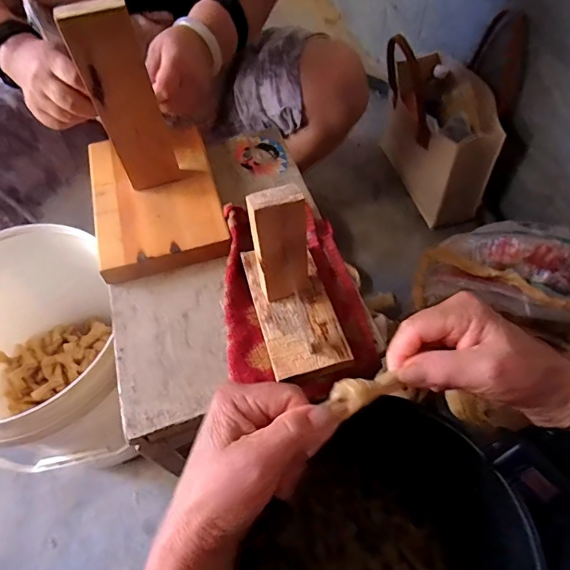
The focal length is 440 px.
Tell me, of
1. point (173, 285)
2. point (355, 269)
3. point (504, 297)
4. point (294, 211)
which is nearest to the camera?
point (294, 211)

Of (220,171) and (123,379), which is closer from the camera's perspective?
(123,379)

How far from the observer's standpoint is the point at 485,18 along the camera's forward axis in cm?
93.2

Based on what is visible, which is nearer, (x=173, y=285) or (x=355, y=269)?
(x=173, y=285)

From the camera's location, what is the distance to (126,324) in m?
0.450

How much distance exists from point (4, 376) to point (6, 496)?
0.736ft

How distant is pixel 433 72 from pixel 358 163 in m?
0.278

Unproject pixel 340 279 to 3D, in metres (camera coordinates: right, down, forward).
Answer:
(0.059, -0.006, 0.465)

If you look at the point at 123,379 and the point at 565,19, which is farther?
the point at 565,19

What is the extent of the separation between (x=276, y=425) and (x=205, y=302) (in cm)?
24.0

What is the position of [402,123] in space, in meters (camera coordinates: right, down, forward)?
(0.269, -0.369, 1.003)

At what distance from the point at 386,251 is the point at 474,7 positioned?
0.565 m

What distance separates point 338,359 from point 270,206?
5.89 inches

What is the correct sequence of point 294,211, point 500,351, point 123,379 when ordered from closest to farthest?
point 500,351 → point 294,211 → point 123,379

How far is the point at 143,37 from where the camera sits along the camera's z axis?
63.5 cm

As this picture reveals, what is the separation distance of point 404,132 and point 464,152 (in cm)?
17.2

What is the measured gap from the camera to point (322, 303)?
0.426 metres

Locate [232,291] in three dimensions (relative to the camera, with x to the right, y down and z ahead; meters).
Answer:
(-0.054, 0.007, 0.449)

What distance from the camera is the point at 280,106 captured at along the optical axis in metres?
0.721

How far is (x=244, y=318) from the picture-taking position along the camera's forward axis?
438 mm

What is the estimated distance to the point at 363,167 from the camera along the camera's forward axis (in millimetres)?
1179

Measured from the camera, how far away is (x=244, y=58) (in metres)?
0.766

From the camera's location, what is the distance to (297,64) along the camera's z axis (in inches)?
27.61
